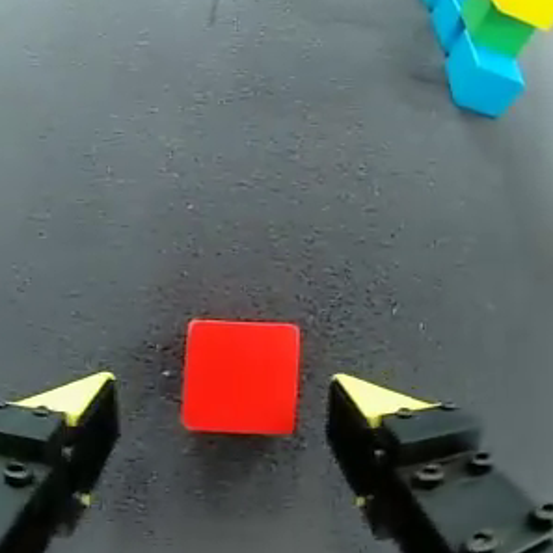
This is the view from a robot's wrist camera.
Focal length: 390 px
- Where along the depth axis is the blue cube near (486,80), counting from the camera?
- 14.7 cm
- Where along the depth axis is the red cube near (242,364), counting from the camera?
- 10.1 cm
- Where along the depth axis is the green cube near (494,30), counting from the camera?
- 13.4 cm
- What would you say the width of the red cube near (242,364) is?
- 3.0 cm
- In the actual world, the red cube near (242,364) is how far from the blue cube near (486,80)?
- 17.0 cm
